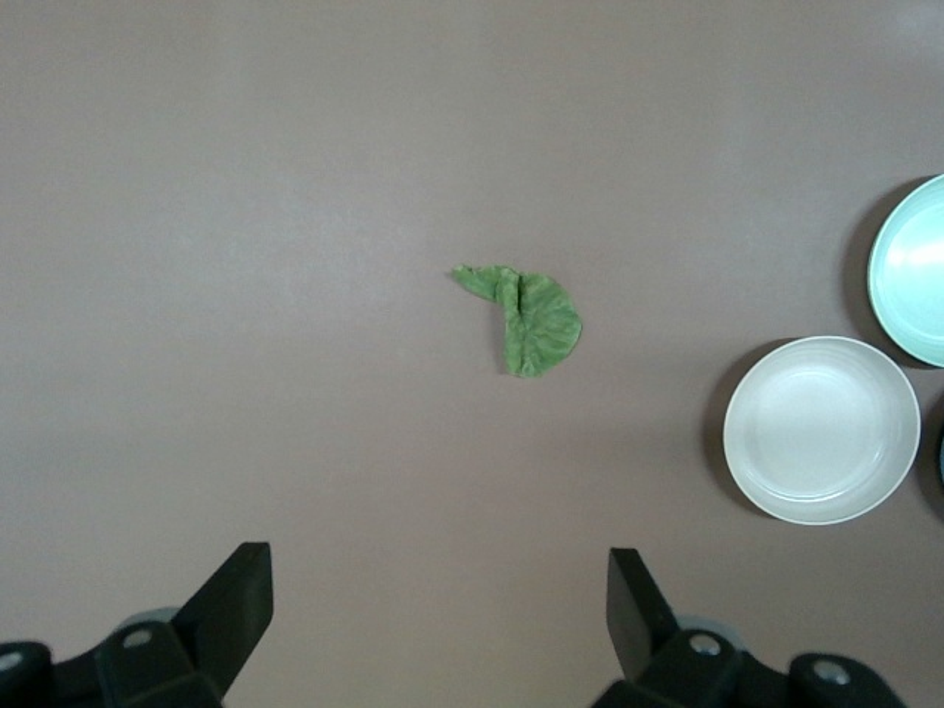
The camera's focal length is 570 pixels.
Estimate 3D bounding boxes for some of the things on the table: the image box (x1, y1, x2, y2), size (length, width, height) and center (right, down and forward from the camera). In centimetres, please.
green leaf: [453, 266, 581, 378]; [13.7, 9.0, 1.6]; [5.4, -4.8, 59.7] cm

